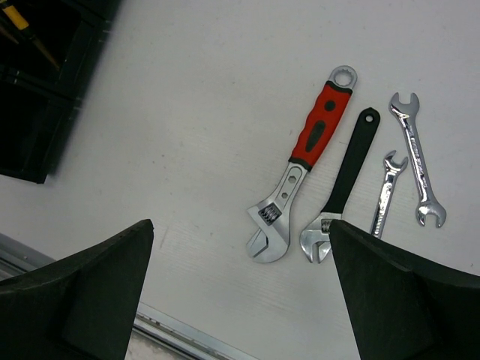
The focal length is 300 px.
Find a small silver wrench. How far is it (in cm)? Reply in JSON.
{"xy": [394, 169], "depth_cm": 33.2}
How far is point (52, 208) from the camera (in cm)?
41.2
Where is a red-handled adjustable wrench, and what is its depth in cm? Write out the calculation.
Pixel: (267, 245)
Opposite edges: (254, 260), (334, 69)
Apparent size = sqrt((334 - 254)**2 + (260 - 69)**2) = 207 px
Actual size ~ 24.4 cm
Depth = focal length * actual size / apparent size = 300 * 24.4 / 207 = 35.4 cm
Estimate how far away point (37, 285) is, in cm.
7.2
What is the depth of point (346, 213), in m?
0.337
